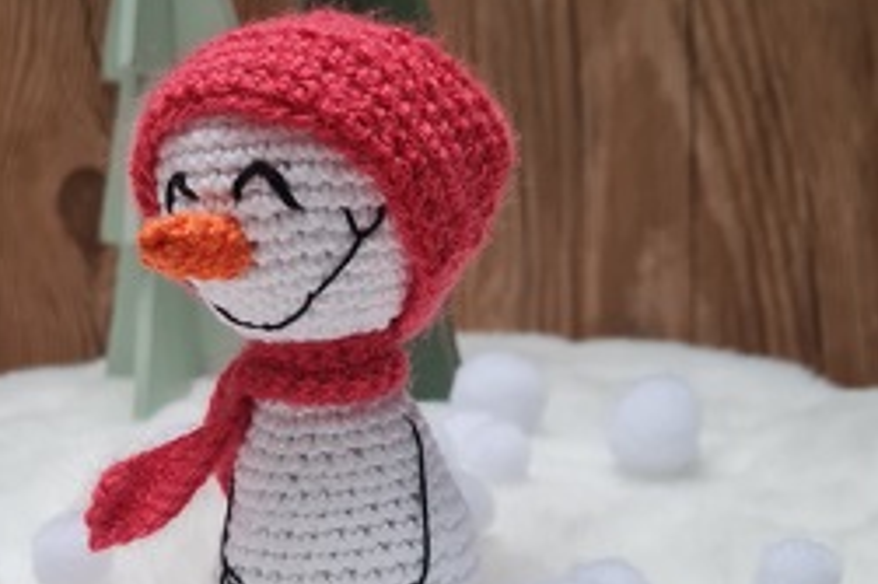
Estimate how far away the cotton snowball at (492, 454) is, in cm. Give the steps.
Endpoints: (449, 446), (530, 446)
Real size: about 2.5 cm
Size in pixels = 530 - 449 = 81 px
Focal length: about 1220 px
Distance from the camera = focal length * real size / size in pixels = 1220 * 2.5 / 81 = 37.7 cm
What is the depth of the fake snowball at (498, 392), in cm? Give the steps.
Endpoints: (457, 371), (545, 401)
Real size: about 3.7 cm
Size in pixels = sqrt((545 - 457)^2 + (401 - 371)^2) = 93 px
Distance from the camera = focal length * real size / size in pixels = 1220 * 3.7 / 93 = 48.5 cm
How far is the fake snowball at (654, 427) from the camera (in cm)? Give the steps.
Endpoints: (654, 378), (654, 478)
Real size: about 3.2 cm
Size in pixels = 478 - 378 = 100 px
Distance from the camera = focal length * real size / size in pixels = 1220 * 3.2 / 100 = 39.0 cm
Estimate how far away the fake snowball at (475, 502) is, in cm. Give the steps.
Endpoints: (458, 470), (485, 533)
Real size: about 2.1 cm
Size in pixels = sqrt((485 - 458)^2 + (533 - 470)^2) = 69 px
Distance from the camera = focal length * real size / size in pixels = 1220 * 2.1 / 69 = 37.1 cm
